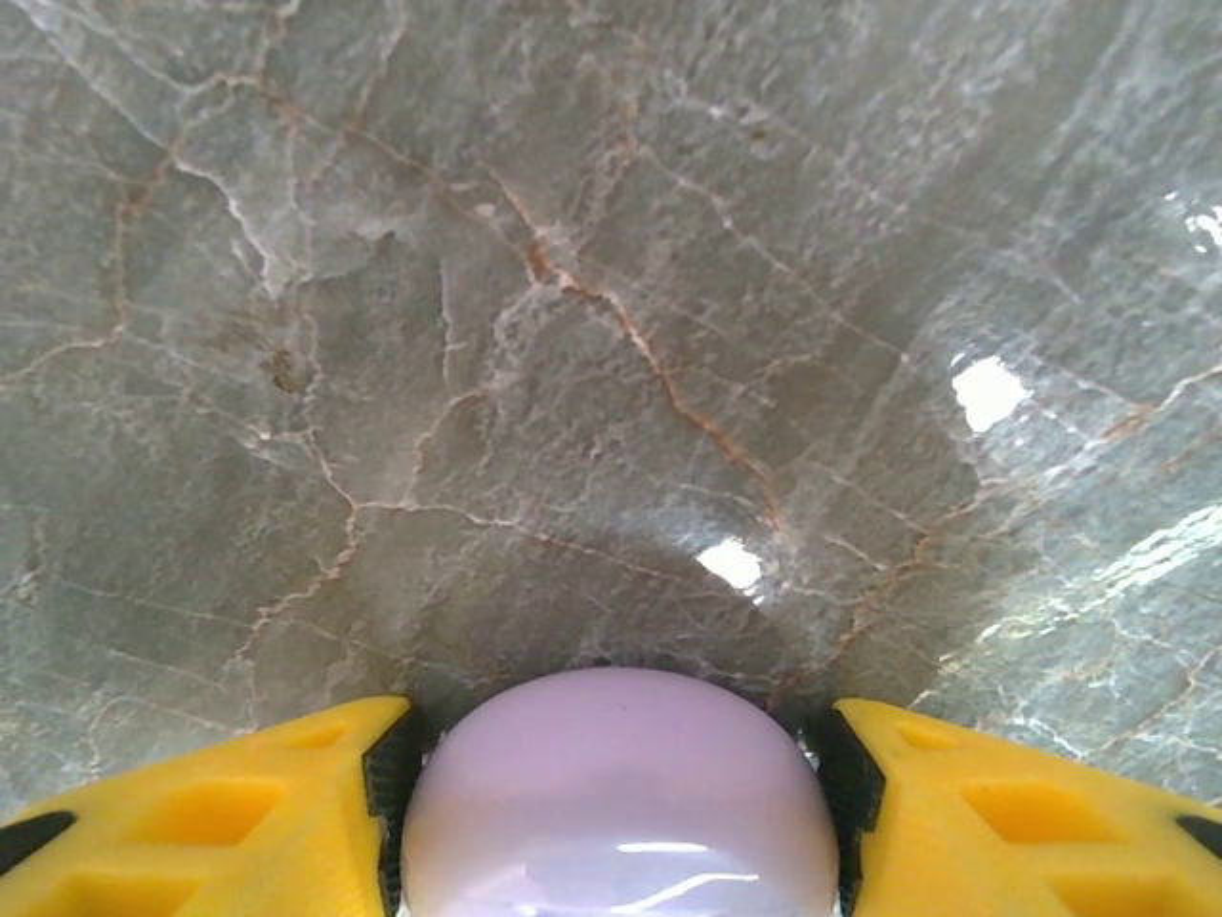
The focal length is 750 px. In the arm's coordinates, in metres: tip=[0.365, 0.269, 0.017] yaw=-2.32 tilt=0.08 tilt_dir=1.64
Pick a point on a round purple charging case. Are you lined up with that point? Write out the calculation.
Round purple charging case: at (600, 791)
Going straight down, the gripper lands at: (621, 733)
Gap right in the image ≈ -0.001 m
Gap up in the image ≈ 0.006 m, ignoring height (the point only appears below the landing spot because of the viewpoint)
Image right, in the arm's axes = (cos(yaw), sin(yaw)) = (cos(-2.32), sin(-2.32)) = (-0.681, -0.732)
Image up, in the arm's axes = (-sin(yaw), cos(yaw)) = (0.732, -0.681)
Move = gap right * image right + gap up * image up = -0.001 * (-0.681, -0.732) + 0.006 * (0.732, -0.681) = (0.005, -0.003) m
Goal = tip + move = (0.365, 0.269) + (0.005, -0.003) = (0.370, 0.266) m
Distance to move = sqrt(0.005^2 + (-0.003)^2) = 0.006 m
Lined up (within 0.02 m)? 0.006 < 0.02, so yes
